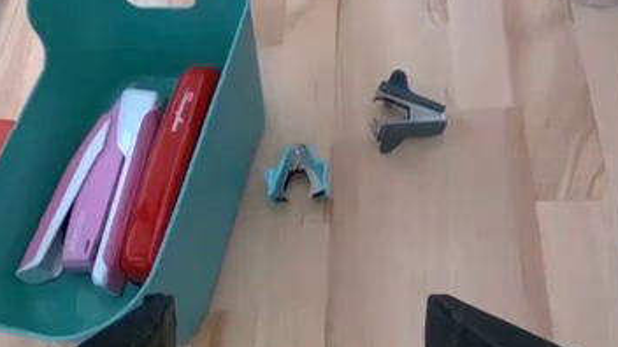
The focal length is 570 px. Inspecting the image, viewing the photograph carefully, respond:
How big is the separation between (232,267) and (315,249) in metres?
0.06

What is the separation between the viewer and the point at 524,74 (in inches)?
17.90

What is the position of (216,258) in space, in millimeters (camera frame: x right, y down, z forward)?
(-65, 60, 389)

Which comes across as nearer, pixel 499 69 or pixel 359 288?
pixel 359 288

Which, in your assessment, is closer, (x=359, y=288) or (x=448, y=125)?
(x=359, y=288)

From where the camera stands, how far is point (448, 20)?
49.6 cm

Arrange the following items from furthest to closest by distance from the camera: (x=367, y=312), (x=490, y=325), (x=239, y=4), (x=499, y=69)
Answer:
(x=499, y=69)
(x=239, y=4)
(x=367, y=312)
(x=490, y=325)

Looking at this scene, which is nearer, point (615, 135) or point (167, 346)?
point (167, 346)

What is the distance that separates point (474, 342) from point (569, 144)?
1.209 feet

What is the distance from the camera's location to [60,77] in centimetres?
44.8

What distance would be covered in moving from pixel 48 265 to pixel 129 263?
7.6 cm

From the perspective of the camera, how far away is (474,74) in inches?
18.20

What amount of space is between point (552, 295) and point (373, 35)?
0.26 metres

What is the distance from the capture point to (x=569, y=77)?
1.468 feet

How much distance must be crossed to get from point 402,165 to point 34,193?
282 mm

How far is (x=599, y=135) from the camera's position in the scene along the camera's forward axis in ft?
1.37

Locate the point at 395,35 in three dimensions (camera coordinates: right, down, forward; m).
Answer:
(0.070, -0.114, 0.496)

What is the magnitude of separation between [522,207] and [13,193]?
364 millimetres

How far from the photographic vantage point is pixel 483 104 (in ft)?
1.47

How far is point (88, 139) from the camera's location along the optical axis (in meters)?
0.44

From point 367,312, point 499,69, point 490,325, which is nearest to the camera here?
point 490,325

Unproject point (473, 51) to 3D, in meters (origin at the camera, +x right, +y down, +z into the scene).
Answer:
(0.128, -0.095, 0.475)

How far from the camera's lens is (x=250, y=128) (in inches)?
16.69
